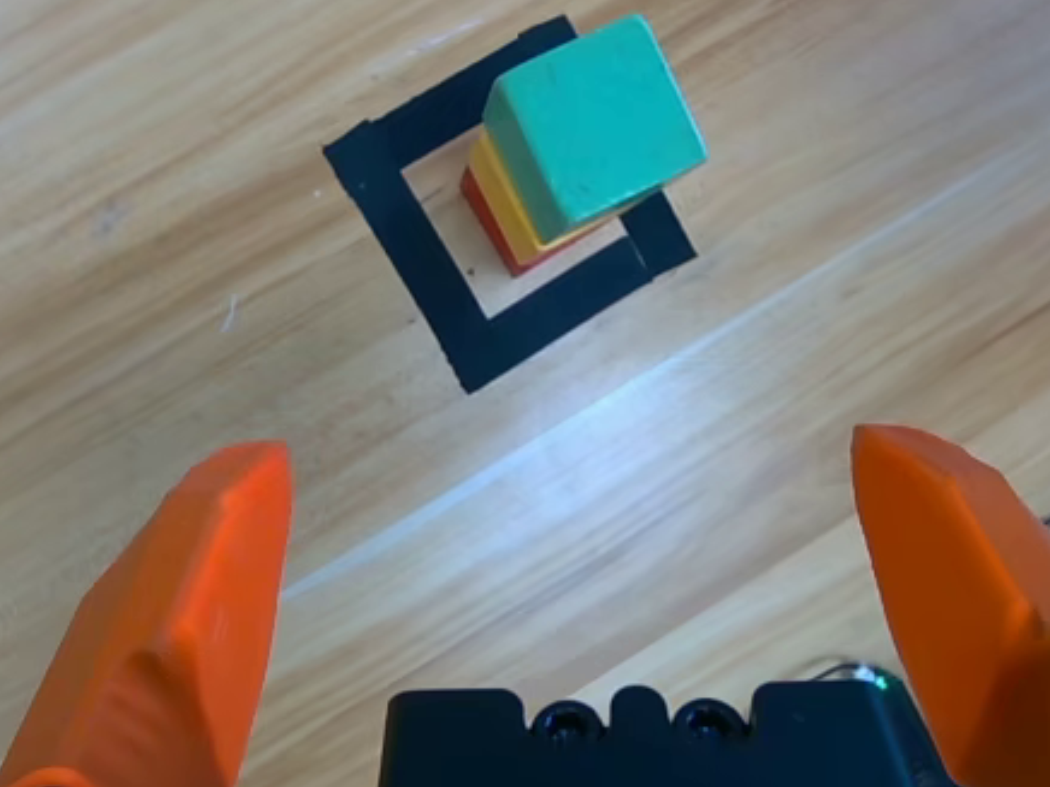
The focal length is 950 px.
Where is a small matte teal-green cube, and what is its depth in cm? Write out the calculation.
Pixel: (591, 121)
Edges: (505, 167), (677, 85)
Span in pixels = sqrt((677 - 505)^2 + (167 - 85)^2) = 191 px
True span ≈ 4.8 cm
Depth = focal length * true span / span in pixels = 950 * 4.8 / 191 = 23.9 cm
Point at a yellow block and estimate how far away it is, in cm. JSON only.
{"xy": [487, 167], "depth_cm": 27.5}
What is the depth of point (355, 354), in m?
0.345
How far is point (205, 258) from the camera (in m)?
0.336
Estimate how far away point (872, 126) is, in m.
0.365
